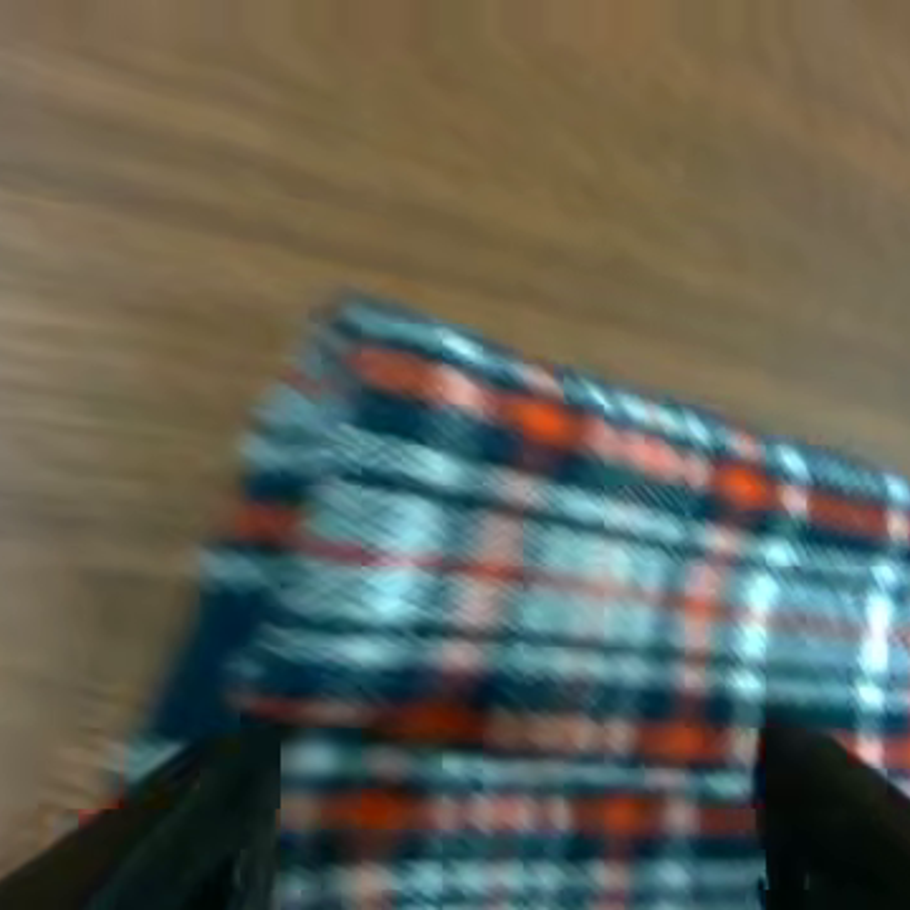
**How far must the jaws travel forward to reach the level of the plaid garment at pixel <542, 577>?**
About 1.4 in

